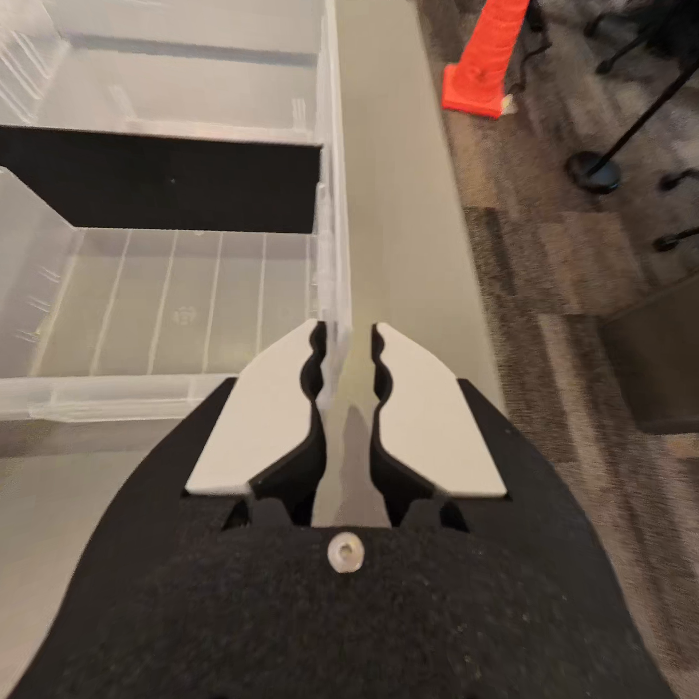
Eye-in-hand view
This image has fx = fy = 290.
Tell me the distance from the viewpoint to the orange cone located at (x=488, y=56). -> 50 in
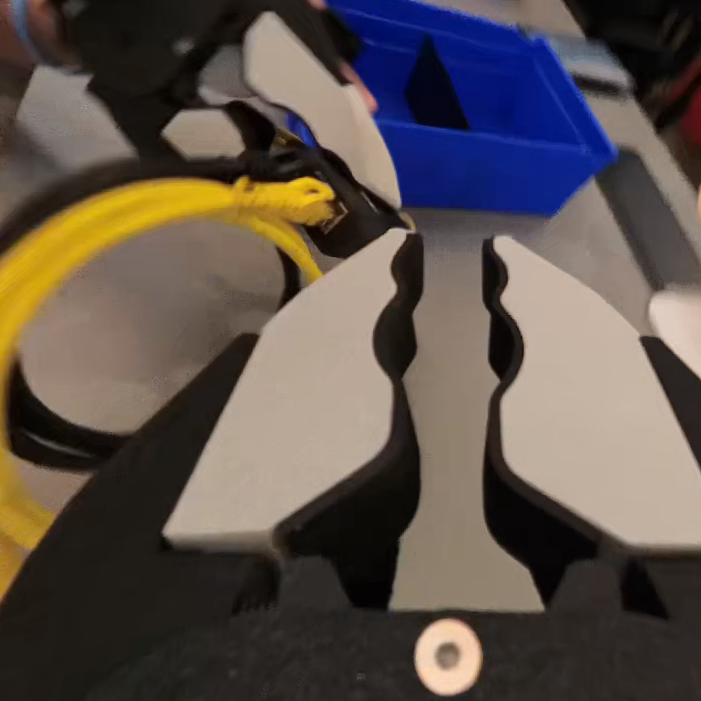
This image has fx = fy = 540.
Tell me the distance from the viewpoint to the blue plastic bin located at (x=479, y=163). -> 18 in
